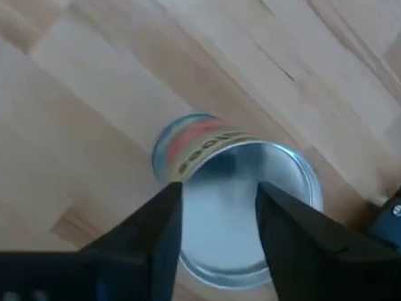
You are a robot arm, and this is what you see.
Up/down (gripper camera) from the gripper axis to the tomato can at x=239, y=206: down
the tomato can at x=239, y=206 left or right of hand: right
